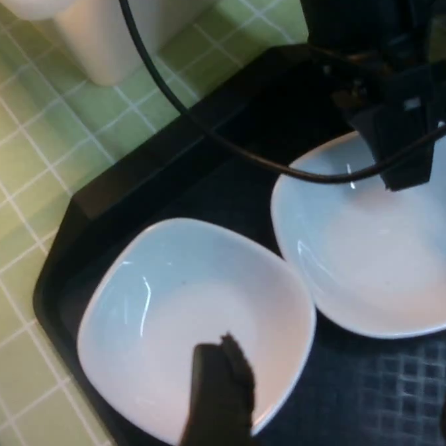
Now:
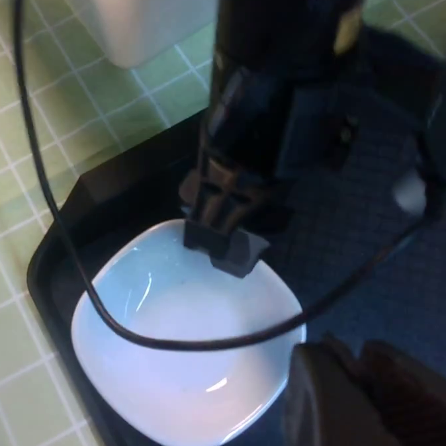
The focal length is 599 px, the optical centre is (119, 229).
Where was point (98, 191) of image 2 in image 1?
[90, 209]
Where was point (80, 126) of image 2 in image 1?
[71, 149]
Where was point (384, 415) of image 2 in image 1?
on the gripper
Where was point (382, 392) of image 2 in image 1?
on the gripper
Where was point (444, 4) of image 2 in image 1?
out of view
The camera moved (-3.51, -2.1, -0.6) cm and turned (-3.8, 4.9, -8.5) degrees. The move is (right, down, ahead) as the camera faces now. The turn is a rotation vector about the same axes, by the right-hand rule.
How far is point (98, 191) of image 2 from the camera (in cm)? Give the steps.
Same point in image 1: (90, 209)
Lens distortion: small
With the camera's turn undone = (90, 209) rotated by (3.8, -4.9, 8.5) degrees = (45, 161)
Shift in x = 45 − 98 = -53 px
Pixels from centre = 45 − 119 = -74 px
Depth = (focal length × move right − pixels from centre × move ahead) ÷ shift = (599 × (-3.51) − (-74) × (-0.6)) ÷ (-53) = (-2102.49 − 44.4) ÷ (-53) = -2146.89 ÷ (-53) = 40.5 cm
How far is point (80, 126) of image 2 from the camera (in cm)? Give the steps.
Same point in image 1: (71, 149)
Lens distortion: small
With the camera's turn undone = (71, 149) rotated by (3.8, -4.9, 8.5) degrees = (34, 97)
Shift in x = 34 − 80 = -46 px
Pixels from centre = 34 − 119 = -85 px
Depth = (focal length × move right − pixels from centre × move ahead) ÷ shift = (599 × (-3.51) − (-85) × (-0.6)) ÷ (-46) = (-2102.49 − 51) ÷ (-46) = -2153.49 ÷ (-46) = 46.8 cm
